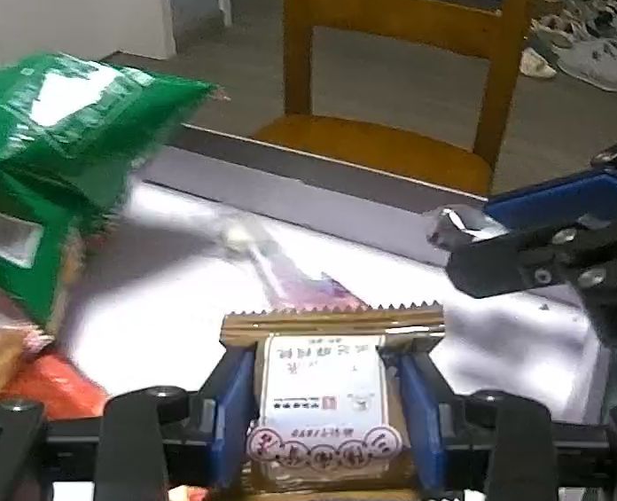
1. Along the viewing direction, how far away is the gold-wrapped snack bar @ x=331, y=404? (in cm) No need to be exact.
It's roughly 14cm from the lens.
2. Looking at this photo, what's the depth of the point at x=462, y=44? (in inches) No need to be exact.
The point at x=462, y=44 sits about 37in away.
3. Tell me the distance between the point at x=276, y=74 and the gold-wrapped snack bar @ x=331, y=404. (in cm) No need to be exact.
220cm
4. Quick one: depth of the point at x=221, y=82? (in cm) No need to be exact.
Close to 218cm.
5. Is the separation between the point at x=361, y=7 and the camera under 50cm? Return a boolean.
false
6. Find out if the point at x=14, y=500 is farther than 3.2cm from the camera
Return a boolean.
true
